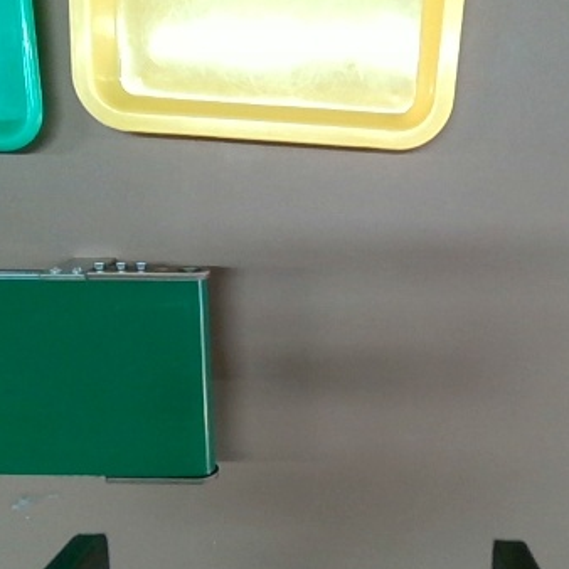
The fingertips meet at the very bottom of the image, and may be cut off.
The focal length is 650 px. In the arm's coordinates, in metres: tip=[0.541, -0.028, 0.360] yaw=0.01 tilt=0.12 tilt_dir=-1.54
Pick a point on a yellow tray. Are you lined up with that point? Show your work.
Yellow tray: pixel (302, 27)
Going straight down, the gripper lands at: (329, 283)
Gap right in the image ≈ -0.015 m
Gap up in the image ≈ 0.188 m
Image right, in the arm's axes = (cos(yaw), sin(yaw)) = (cos(0.01), sin(0.01)) = (1.000, 0.010)
Image up, in the arm's axes = (-sin(yaw), cos(yaw)) = (-0.010, 1.000)
Move = gap right × image right + gap up × image up = -0.015 × (1.000, 0.010) + 0.188 × (-0.010, 1.000) = (-0.017, 0.188) m
Goal = tip + move = (0.541, -0.028) + (-0.017, 0.188) = (0.524, 0.160) m
Distance to move = √((-0.017)² + 0.188²) = 0.189 m
Lined up (within 0.02 m)? 0.189 ≥ 0.02, so no
